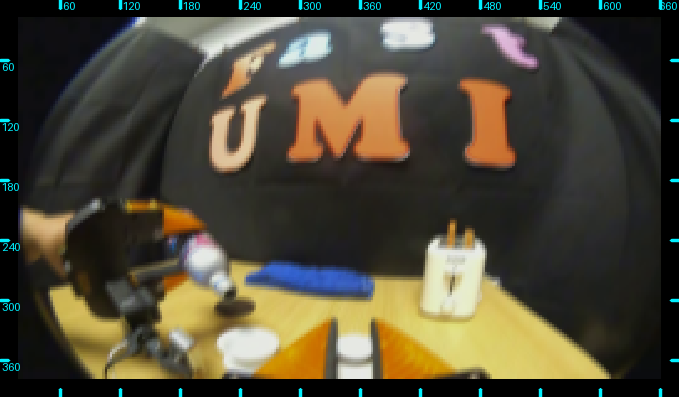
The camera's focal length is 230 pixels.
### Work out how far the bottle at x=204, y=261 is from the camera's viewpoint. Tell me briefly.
The depth is 221 mm.

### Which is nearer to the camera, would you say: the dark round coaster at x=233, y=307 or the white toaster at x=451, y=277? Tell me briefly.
The white toaster.

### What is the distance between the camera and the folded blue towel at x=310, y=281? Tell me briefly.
549 mm from the camera.

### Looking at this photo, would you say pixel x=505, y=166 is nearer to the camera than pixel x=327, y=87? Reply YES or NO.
YES

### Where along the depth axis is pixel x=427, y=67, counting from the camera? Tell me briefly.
It's 537 mm away.

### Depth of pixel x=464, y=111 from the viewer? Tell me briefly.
Close to 494 mm.

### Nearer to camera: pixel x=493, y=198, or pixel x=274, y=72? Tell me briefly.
Pixel x=493, y=198, it seems.

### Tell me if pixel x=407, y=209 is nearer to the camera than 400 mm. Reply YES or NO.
NO

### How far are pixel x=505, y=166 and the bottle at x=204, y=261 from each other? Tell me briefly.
~661 mm

